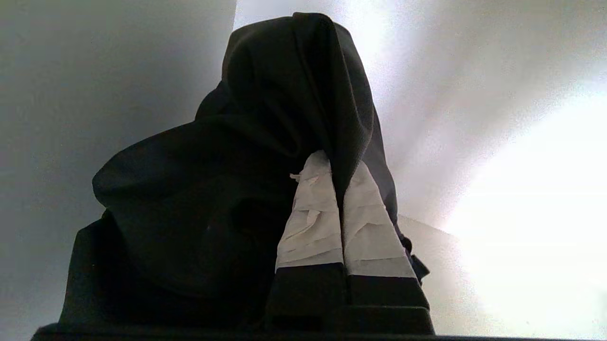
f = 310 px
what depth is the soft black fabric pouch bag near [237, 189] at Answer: Maybe 4.7 inches.
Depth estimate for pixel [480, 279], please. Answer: 16.8 inches.
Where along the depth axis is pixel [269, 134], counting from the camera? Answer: Estimated at 4.7 inches.
